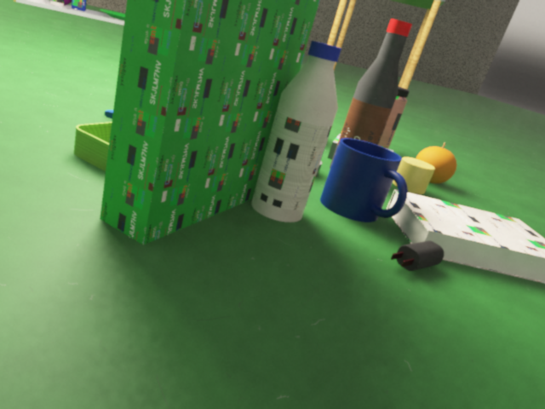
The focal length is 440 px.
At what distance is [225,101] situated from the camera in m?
0.369

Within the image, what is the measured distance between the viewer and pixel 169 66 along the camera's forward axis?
298 mm

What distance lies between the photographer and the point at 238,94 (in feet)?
1.254

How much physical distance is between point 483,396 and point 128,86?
12.90 inches

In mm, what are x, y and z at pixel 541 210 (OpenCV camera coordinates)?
(480, 11, 819)

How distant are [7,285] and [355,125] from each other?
52.1 cm

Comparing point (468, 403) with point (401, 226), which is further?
point (401, 226)

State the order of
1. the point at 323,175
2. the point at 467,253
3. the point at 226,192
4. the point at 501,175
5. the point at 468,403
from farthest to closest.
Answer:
1. the point at 501,175
2. the point at 323,175
3. the point at 467,253
4. the point at 226,192
5. the point at 468,403

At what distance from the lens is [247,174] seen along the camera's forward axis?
464 millimetres

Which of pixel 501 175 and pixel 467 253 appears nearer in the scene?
pixel 467 253

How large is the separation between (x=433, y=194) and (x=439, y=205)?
0.542 ft

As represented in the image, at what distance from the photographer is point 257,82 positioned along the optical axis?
1.324 ft

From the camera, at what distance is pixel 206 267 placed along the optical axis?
0.347 metres

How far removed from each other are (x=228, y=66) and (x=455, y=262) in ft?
1.068

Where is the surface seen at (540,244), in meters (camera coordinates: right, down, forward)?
(0.311, 0.047, 0.533)

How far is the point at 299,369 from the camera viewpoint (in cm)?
27.2

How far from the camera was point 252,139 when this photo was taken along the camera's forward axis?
1.447ft
